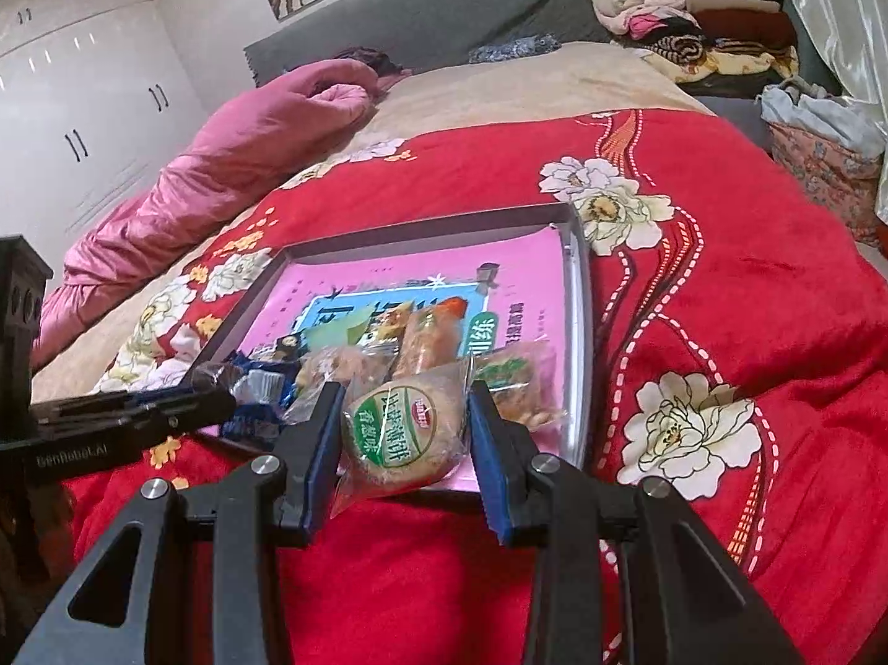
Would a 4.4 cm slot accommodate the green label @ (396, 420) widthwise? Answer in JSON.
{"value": true}
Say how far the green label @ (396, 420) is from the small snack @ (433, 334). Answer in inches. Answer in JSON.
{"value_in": 4}
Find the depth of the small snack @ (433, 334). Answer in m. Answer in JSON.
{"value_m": 0.20}
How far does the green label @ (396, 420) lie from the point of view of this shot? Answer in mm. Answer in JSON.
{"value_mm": 113}
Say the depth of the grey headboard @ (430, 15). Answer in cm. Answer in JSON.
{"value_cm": 160}
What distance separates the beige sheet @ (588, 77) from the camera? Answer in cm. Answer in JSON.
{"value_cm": 74}
